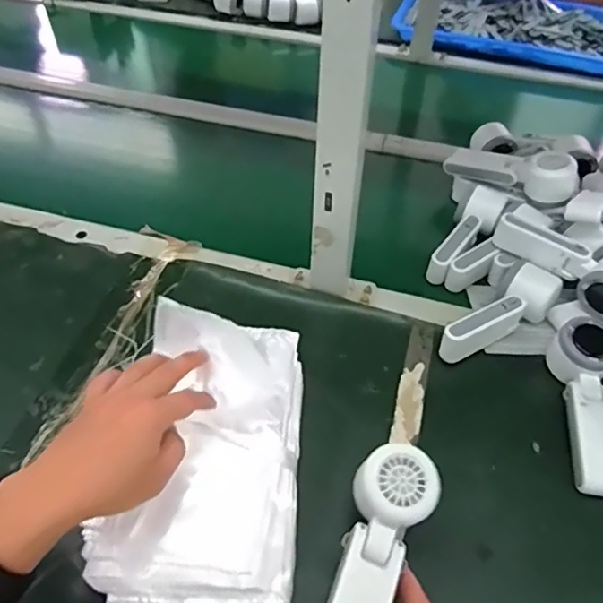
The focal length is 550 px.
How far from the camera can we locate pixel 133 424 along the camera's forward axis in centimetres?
38.8

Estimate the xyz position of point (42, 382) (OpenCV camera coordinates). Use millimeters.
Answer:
(-263, 81, 570)

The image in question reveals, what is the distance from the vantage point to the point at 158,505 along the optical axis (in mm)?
448

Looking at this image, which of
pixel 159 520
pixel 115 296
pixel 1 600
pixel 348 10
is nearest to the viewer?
pixel 1 600

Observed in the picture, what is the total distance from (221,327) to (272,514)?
15.8 centimetres

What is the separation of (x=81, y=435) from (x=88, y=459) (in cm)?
3.2

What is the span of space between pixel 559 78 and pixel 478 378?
2.565 ft

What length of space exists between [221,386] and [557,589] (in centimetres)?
32.0

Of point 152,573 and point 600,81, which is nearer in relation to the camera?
point 152,573

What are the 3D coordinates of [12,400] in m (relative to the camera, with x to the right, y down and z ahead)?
(-0.286, 0.097, 0.557)

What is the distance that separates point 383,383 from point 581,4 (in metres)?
1.181

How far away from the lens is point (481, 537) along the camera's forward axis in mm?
488

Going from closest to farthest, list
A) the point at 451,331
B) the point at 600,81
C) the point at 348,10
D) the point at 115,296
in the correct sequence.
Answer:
the point at 348,10, the point at 451,331, the point at 115,296, the point at 600,81

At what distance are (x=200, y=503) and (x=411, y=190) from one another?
93.5 cm

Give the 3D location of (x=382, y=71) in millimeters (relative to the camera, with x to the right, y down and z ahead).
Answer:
(173, -493, 1150)

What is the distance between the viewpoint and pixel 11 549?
1.094 ft

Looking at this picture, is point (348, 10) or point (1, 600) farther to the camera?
point (348, 10)

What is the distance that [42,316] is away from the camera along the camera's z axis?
61.9cm

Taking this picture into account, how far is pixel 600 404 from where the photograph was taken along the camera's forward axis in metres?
0.527

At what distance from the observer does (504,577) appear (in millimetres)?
468

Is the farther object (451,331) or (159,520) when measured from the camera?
(451,331)

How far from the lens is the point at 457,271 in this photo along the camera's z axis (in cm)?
64.2

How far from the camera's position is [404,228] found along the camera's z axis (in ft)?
4.076
